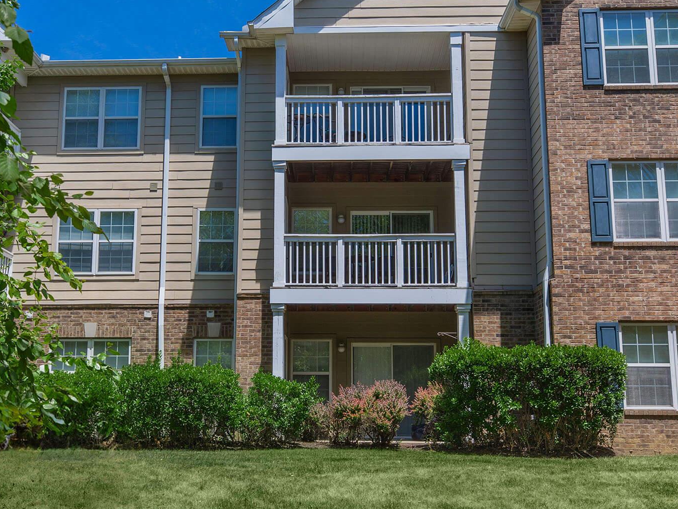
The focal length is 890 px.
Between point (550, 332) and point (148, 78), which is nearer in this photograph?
point (550, 332)

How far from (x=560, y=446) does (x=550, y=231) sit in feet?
12.6

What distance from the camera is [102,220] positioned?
19275 millimetres

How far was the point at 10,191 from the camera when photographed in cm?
600

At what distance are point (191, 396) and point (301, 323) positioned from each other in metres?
4.50

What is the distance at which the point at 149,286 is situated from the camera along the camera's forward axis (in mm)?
18730

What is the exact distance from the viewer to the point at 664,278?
14.9m

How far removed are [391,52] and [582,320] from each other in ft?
23.1

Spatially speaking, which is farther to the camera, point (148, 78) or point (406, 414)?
point (148, 78)

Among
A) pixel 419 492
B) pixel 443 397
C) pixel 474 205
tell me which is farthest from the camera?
pixel 474 205

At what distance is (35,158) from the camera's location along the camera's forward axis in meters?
20.0

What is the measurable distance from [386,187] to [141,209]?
5175 mm

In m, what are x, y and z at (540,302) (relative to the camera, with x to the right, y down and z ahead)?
(3.67, 0.88, 15.91)

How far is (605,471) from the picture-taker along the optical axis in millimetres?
11458

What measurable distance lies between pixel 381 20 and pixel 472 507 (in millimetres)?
11023

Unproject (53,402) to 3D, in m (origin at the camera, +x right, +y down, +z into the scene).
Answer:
(-1.92, 1.00, 6.27)

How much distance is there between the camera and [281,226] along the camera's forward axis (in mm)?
17112

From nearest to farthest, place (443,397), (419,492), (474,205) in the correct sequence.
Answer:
(419,492), (443,397), (474,205)

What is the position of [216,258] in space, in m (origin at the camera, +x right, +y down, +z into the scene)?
(-2.52, 0.08, 18.71)

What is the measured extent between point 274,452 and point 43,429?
10.8 ft

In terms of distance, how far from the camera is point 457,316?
55.3 ft

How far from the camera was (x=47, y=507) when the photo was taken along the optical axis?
32.8 feet

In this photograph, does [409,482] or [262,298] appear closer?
[409,482]
